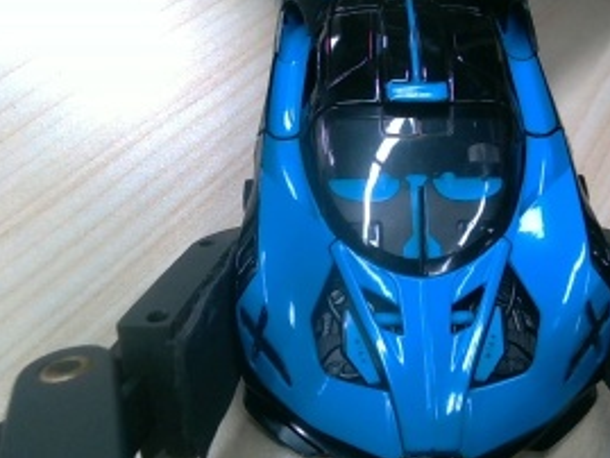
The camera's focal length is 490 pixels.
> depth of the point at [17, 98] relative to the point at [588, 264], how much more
0.078 m
